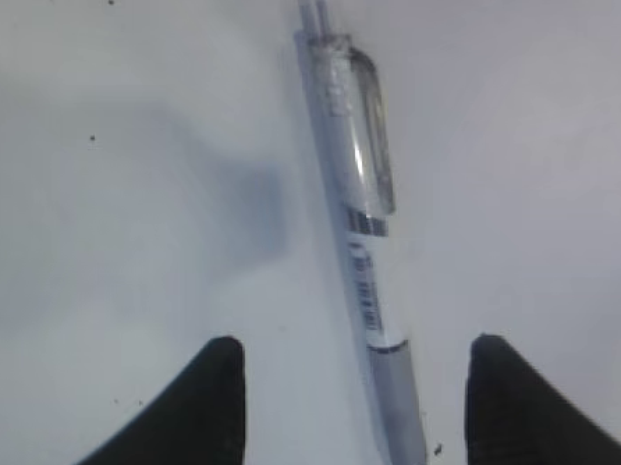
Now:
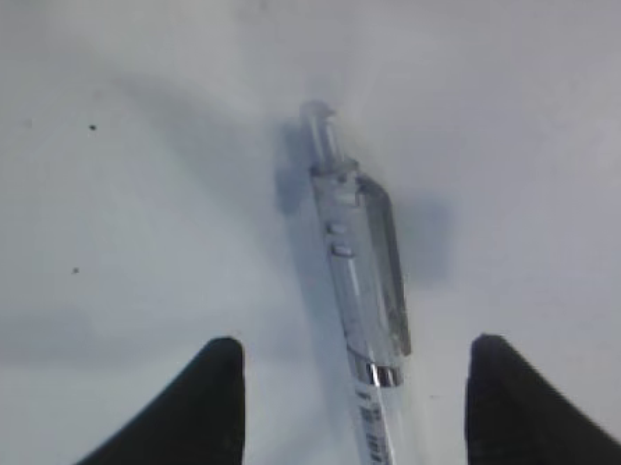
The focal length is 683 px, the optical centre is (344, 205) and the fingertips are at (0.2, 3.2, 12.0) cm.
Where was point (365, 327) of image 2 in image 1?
[357, 179]
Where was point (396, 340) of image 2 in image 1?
[383, 202]
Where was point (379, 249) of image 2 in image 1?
[368, 115]
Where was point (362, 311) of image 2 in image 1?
[354, 165]
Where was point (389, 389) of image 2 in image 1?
[377, 238]
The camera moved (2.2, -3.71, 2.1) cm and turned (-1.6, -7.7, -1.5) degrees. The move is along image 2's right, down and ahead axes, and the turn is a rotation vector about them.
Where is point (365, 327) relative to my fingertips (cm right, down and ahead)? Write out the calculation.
Same point in image 1: (357, 179)
Lens distortion: small
Corrected for the turn = (357, 179) rotated by (1.6, 7.7, 1.5) degrees = (451, 161)
Shift in y = 161 - 327 = -166 px
Pixels from centre = 161 - 205 = -44 px
Depth = (focal length * move down - pixels from centre * move ahead) / shift = (683 * (-3.71) - (-44) * 2.1) / (-166) = (-2533.93 - (-92.4)) / (-166) = -2441.53 / (-166) = 14.7 cm
Right of the camera = (x - centre x) * depth / focal length = (365 - 344) * 14.7 / 683 = 0.5 cm
Down from the camera = (y - centre y) * depth / focal length = (327 - 205) * 14.7 / 683 = 2.6 cm
From the fingertips = (right, down, depth) - fingertips = (0.5, 2.6, 14.7) - (0.2, 3.2, 12.0) = (0.3, -0.6, 2.7) cm
Between the fingers? no
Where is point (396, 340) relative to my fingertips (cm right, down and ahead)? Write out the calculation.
Same point in image 1: (383, 202)
Lens distortion: small
Corrected for the turn = (383, 202) rotated by (1.6, 7.7, 1.5) degrees = (477, 185)
Shift in y = 185 - 340 = -155 px
Pixels from centre = 185 - 205 = -20 px
Depth = (focal length * move down - pixels from centre * move ahead) / shift = (683 * (-3.71) - (-20) * 2.1) / (-155) = (-2533.93 - (-42)) / (-155) = -2491.93 / (-155) = 16.1 cm
Right of the camera = (x - centre x) * depth / focal length = (396 - 344) * 16.1 / 683 = 1.2 cm
Down from the camera = (y - centre y) * depth / focal length = (340 - 205) * 16.1 / 683 = 3.2 cm
From the fingertips = (right, down, depth) - fingertips = (1.2, 3.2, 16.1) - (0.2, 3.2, 12.0) = (1.0, 0.0, 4.1) cm
Between the fingers? no
